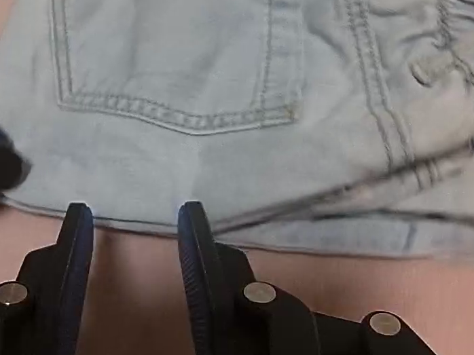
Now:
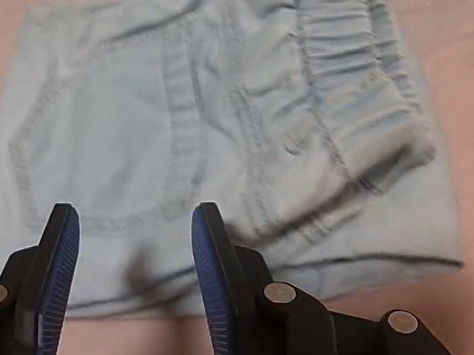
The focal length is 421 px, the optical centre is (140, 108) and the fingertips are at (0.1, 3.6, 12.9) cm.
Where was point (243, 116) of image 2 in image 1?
[359, 33]
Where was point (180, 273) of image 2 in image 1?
[270, 197]
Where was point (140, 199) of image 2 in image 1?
[225, 97]
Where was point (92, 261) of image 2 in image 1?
[157, 163]
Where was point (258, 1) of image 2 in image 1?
out of view
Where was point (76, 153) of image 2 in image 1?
[142, 23]
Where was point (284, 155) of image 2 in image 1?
[413, 84]
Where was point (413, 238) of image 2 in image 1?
out of view
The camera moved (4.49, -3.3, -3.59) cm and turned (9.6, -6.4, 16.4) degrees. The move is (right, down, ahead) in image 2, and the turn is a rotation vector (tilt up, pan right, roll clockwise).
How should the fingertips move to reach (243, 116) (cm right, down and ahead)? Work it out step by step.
Same point in image 1: (359, 33)
Lens distortion: too large to triangulate
Depth: about 16.5 cm
Right of the camera = (x - centre x) * depth / focal length = (243 - 140) * 16.5 / 421 = 4.0 cm
Down from the camera = (y - centre y) * depth / focal length = (116 - 108) * 16.5 / 421 = 0.3 cm
From the fingertips = (right, down, depth) - fingertips = (4.0, 0.3, 16.5) - (0.1, 3.6, 12.9) = (3.9, -3.3, 3.6) cm
Would closing now pinch that exact spot? no
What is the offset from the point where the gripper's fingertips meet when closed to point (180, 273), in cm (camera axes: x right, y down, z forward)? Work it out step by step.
Same point in image 1: (270, 197)
Lens distortion: large, but it has little effect on this depth
Without the rotation = (270, 197) rotated by (-9.6, 6.4, -16.4) degrees = (363, 227)
Disparity in x = 363 - 180 = 183 px
Pixels from centre = 363 - 140 = 223 px
Depth = (focal length * move right - pixels from centre * move ahead) / disparity = (421 * 4.49 - 223 * (-3.59)) / 183 = (1890.29 - (-800.57)) / 183 = 2690.86 / 183 = 14.7 cm
Right of the camera: about 1.5 cm
Down from the camera: about 6.1 cm
From the fingertips = (right, down, depth) - fingertips = (1.5, 6.1, 14.7) - (0.1, 3.6, 12.9) = (1.4, 2.5, 1.8) cm
Would closing now pinch that exact spot? no
